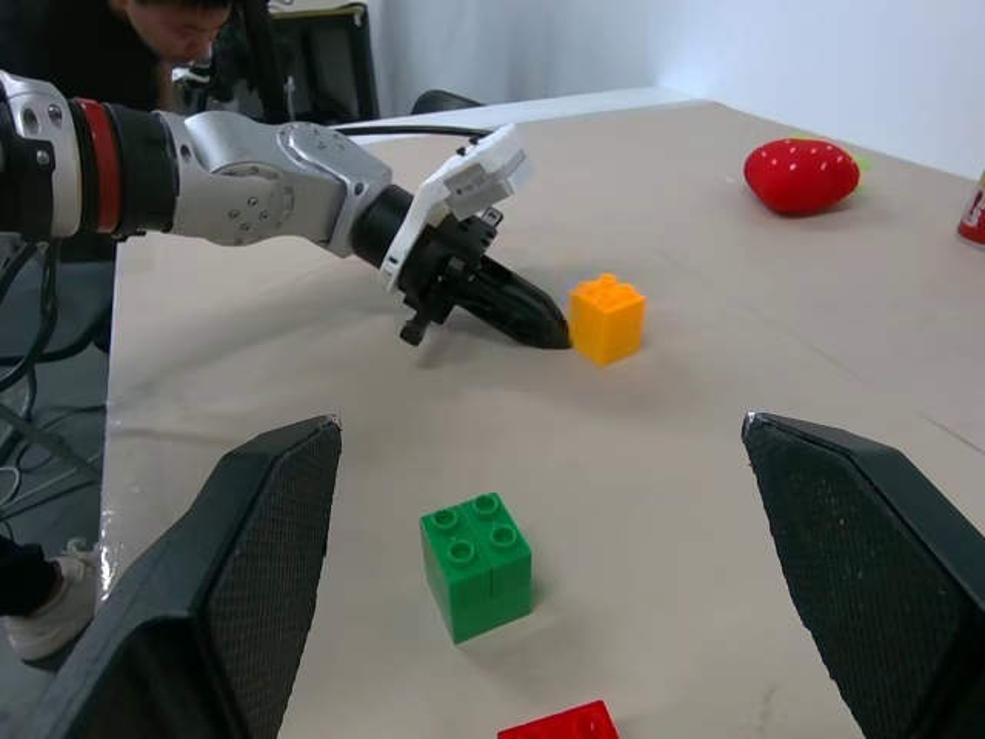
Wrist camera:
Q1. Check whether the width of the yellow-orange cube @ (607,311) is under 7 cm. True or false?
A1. True

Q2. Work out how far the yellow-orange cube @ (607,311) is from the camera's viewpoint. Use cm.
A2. Roughly 32.6 cm

